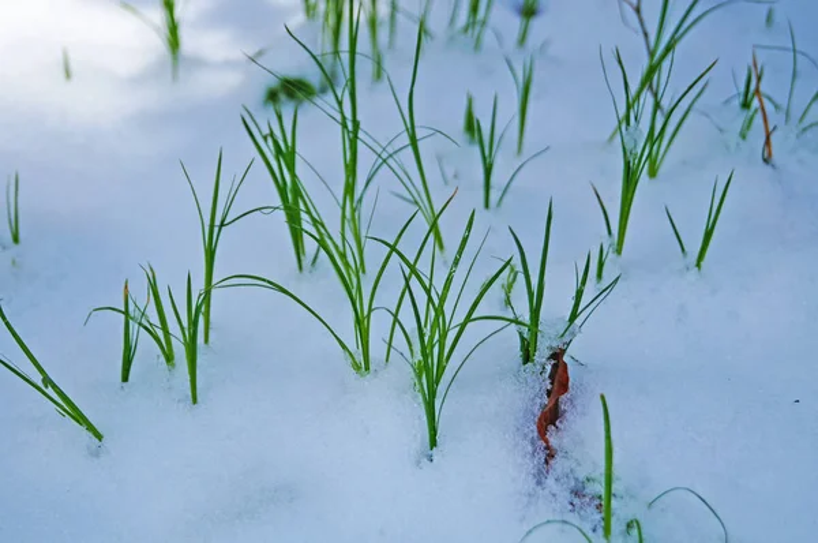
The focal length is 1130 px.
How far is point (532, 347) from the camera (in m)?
0.443
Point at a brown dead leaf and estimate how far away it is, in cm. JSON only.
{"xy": [554, 399], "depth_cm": 42.4}
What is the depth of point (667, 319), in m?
0.471
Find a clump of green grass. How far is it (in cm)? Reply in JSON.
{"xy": [441, 324], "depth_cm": 45.2}
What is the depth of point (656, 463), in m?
0.420
